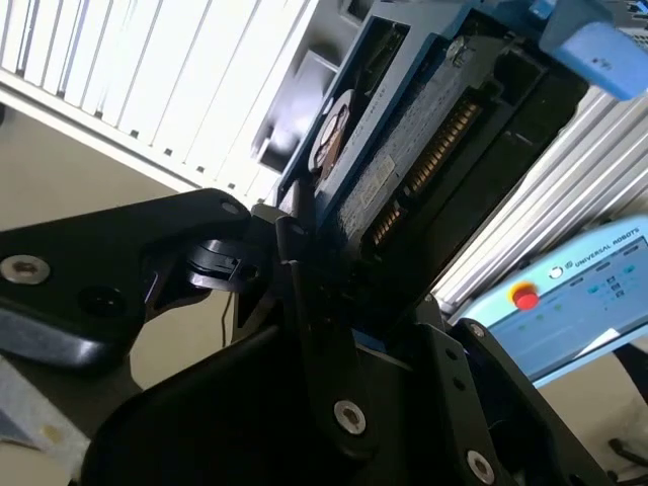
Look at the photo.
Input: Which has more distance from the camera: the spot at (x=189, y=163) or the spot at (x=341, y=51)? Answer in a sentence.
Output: It's the spot at (x=189, y=163).
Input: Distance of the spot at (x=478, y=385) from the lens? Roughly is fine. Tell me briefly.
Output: About 11 centimeters.
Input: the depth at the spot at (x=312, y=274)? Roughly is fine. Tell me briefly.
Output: Roughly 10 centimeters from the viewpoint.
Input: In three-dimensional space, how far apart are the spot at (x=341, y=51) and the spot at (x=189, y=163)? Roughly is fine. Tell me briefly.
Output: ~21 centimeters
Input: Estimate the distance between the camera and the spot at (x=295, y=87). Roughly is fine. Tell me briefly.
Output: 42 centimeters.
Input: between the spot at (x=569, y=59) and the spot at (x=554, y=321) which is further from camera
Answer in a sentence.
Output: It's the spot at (x=554, y=321).
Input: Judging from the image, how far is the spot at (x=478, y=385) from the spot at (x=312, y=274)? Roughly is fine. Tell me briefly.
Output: Best guess: 6 centimeters.
